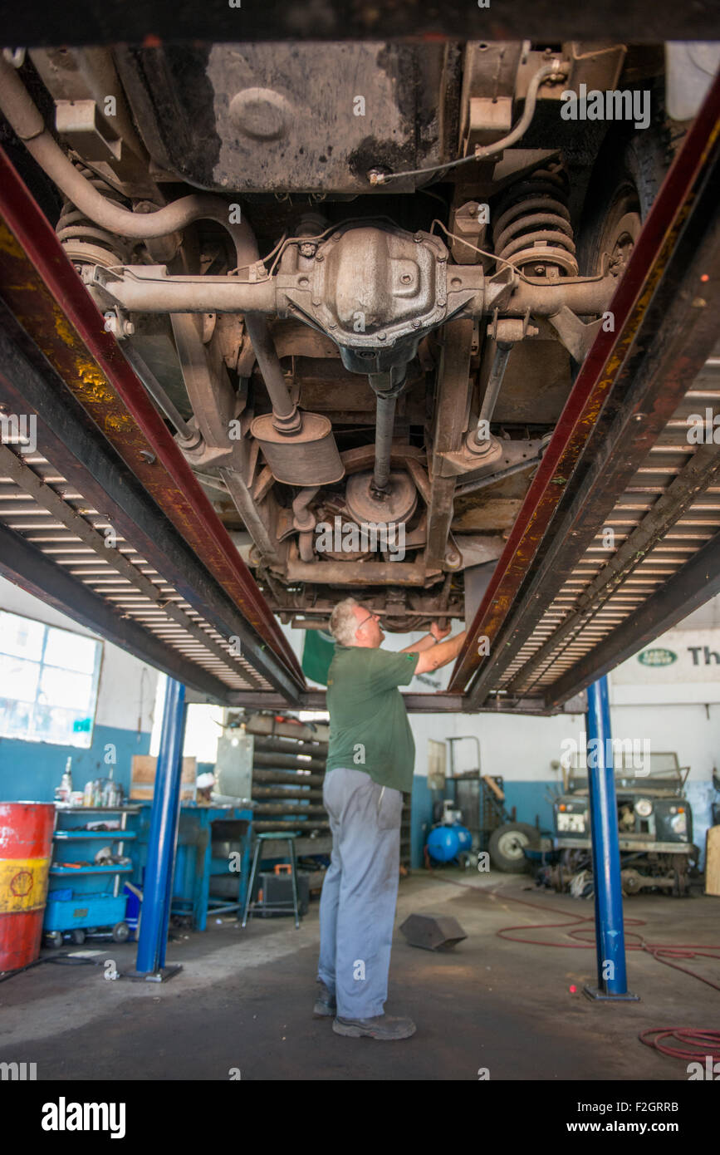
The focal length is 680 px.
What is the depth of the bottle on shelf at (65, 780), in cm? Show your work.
Edge pixels: (69, 756), (62, 802)
Physical size: about 39.0 cm
Size in pixels = sqrt((69 - 62)^2 + (802 - 756)^2) = 47 px
Distance from the camera = focal length * physical size / size in pixels = 680 * 39.0 / 47 = 564.3 cm
